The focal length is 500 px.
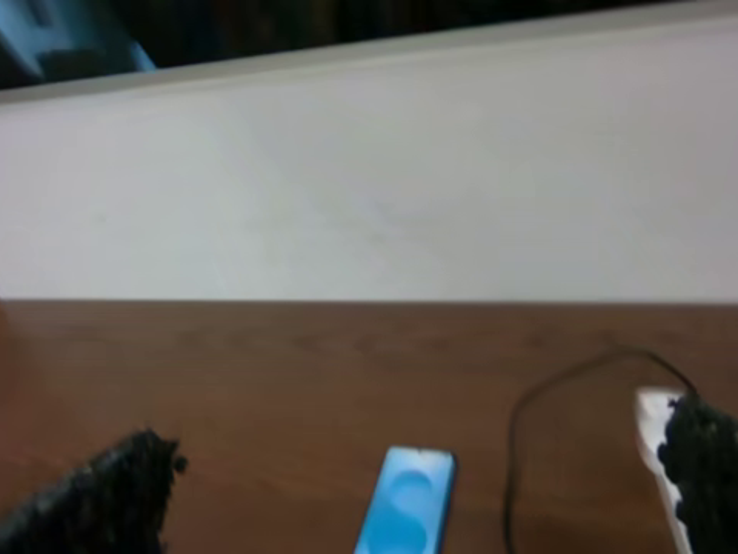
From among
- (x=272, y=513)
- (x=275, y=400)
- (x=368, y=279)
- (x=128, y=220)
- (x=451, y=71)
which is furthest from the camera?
(x=128, y=220)

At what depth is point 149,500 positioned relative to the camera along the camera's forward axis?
89 millimetres

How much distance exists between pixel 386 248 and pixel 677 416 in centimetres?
65.7

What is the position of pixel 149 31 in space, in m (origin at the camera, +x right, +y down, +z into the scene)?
(-0.312, -0.351, 0.725)

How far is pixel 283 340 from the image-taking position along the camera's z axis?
0.736 metres

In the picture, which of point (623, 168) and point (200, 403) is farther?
point (200, 403)

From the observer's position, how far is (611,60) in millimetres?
539

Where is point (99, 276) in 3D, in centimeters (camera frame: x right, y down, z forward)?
(-48.8, -0.2, 92.9)

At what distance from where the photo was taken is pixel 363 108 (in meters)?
0.640

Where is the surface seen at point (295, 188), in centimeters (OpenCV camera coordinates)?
(-10.4, -12.8, 72.7)

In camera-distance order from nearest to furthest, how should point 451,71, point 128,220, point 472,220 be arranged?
1. point 451,71
2. point 472,220
3. point 128,220

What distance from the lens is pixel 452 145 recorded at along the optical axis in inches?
24.93

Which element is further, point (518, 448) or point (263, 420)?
point (263, 420)

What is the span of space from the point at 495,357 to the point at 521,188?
221 mm

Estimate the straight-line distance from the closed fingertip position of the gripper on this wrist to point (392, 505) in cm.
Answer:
41.9

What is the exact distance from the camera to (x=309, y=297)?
2.704 ft

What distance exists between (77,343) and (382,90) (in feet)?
2.008

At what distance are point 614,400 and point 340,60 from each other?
51.8cm

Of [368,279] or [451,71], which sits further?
[368,279]

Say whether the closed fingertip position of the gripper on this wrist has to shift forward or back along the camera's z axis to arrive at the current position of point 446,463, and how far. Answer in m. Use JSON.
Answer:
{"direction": "forward", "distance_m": 0.404}

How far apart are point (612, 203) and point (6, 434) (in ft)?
2.703

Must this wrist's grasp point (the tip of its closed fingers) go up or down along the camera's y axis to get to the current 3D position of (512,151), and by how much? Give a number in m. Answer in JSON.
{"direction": "up", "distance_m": 0.192}

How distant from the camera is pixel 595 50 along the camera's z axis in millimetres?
538

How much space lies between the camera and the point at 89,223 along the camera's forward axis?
2.856ft

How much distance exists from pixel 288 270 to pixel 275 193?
0.131 meters

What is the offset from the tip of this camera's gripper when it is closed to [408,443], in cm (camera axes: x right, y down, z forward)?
(3.8, 14.7, 44.6)

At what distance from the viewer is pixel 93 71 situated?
776 millimetres
